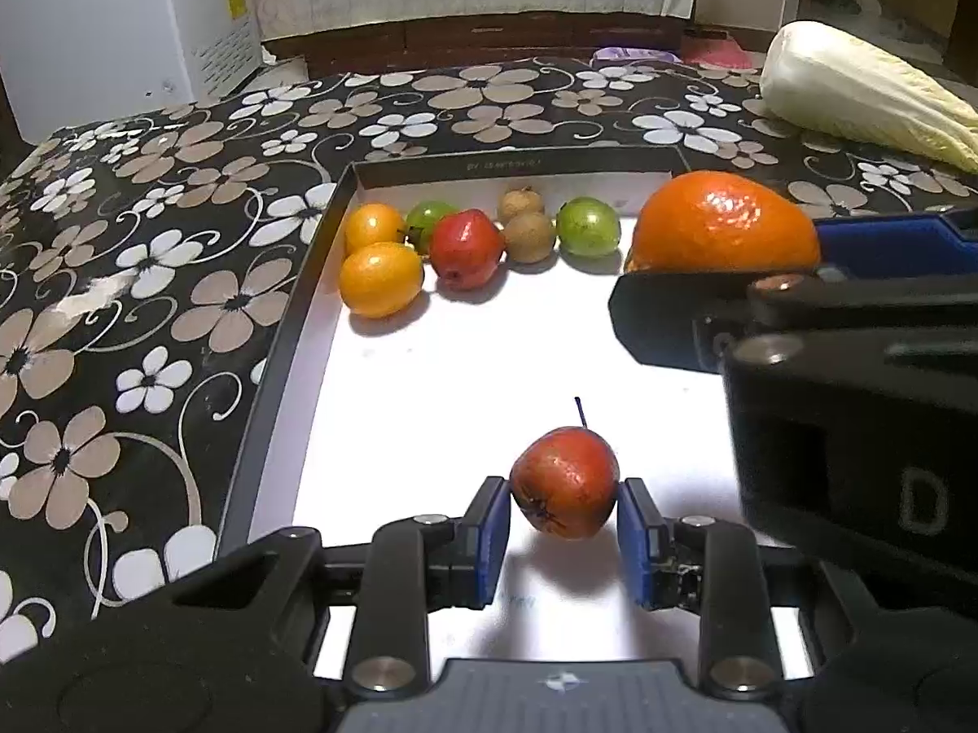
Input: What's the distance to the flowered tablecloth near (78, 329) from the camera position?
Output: 26.7 centimeters
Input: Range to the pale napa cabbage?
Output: 38.1 centimeters
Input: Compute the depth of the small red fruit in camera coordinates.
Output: 14.8 centimeters
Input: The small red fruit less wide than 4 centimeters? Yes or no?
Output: yes
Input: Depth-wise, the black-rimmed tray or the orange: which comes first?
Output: the orange
